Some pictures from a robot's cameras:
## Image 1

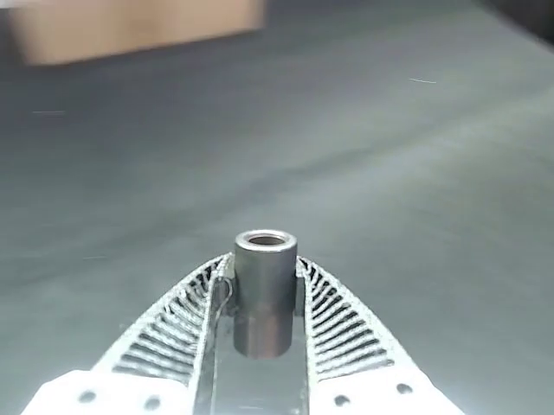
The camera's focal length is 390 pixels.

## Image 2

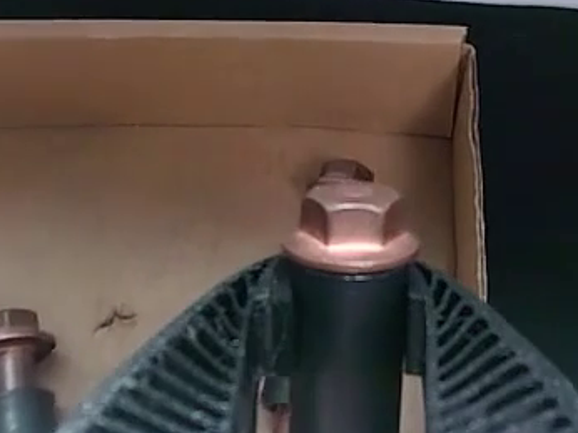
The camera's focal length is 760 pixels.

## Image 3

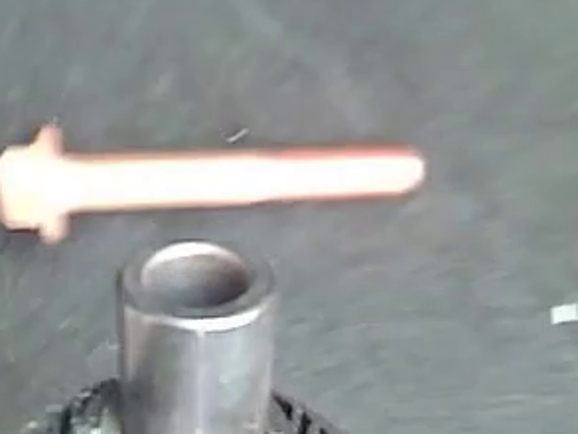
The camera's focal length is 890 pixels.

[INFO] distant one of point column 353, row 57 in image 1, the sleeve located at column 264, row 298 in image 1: Point column 353, row 57 in image 1.
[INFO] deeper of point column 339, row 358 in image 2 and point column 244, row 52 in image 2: Point column 244, row 52 in image 2.
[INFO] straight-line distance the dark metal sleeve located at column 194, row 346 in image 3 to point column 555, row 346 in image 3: 12.5 cm.
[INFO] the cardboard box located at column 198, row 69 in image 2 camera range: 23.0 cm.
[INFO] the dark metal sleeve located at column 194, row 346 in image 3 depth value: 10.0 cm.
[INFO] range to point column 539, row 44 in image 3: 17.6 cm.
